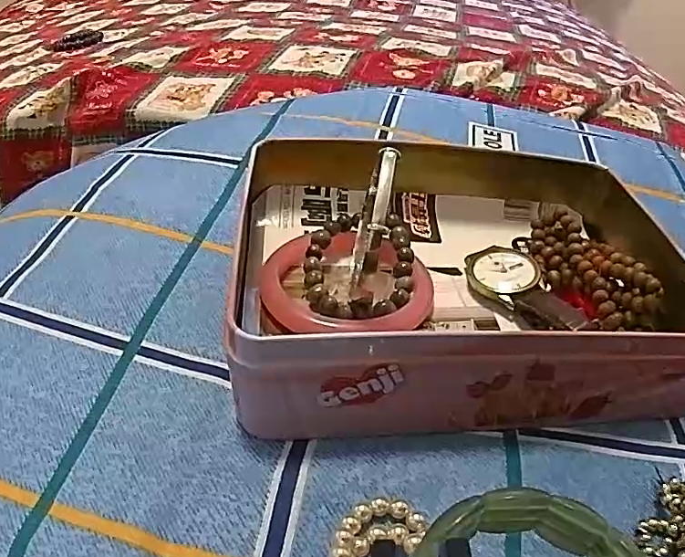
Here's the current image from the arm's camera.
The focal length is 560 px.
Query: Give me the depth of pixel (262, 58).
Result: 56.0 centimetres
Query: Quick one: pixel (127, 98) or pixel (290, 395), which is farther out from the camera?
Result: pixel (127, 98)
Query: What distance separates pixel (192, 532) from the camera?
Result: 15.5 centimetres
Query: What is the distance between the camera and pixel (380, 412)?
Result: 18.6 centimetres
Query: Work out how far pixel (127, 98) is from pixel (262, 58).
Result: 14.4 centimetres
Query: How far do you reckon pixel (497, 371) is from pixel (192, 532)?
Result: 11.2 centimetres
